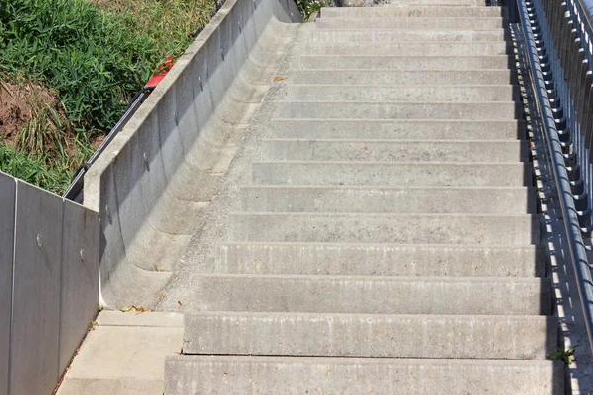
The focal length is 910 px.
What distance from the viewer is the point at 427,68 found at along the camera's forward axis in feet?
27.7

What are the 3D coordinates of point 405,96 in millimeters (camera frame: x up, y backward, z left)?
(888, -7942, -954)

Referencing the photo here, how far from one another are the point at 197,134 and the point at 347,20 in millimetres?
2893

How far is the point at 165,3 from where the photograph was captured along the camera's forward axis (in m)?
9.89

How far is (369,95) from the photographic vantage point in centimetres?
799

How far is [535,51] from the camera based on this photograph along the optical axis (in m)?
6.63

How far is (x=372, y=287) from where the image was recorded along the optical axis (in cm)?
519

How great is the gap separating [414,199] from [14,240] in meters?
2.83

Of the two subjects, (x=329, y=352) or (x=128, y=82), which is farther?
(x=128, y=82)

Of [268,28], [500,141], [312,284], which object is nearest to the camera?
[312,284]

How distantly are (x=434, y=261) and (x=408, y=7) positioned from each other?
5.65 metres

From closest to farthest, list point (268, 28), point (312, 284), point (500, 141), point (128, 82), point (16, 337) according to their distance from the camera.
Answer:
1. point (16, 337)
2. point (312, 284)
3. point (500, 141)
4. point (128, 82)
5. point (268, 28)

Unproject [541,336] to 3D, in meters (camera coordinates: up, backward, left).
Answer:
(-0.73, -4.77, -1.29)

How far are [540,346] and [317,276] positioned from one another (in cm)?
133

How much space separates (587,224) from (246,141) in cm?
370

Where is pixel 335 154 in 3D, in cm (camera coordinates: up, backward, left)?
(33, -691, -30)

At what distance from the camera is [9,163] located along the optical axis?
6.54 m

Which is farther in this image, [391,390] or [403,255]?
[403,255]

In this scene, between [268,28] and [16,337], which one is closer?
[16,337]

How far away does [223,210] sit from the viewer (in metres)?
6.72

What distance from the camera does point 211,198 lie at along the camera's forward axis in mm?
7043

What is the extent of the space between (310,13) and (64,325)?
9585mm

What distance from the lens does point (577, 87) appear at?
505 centimetres
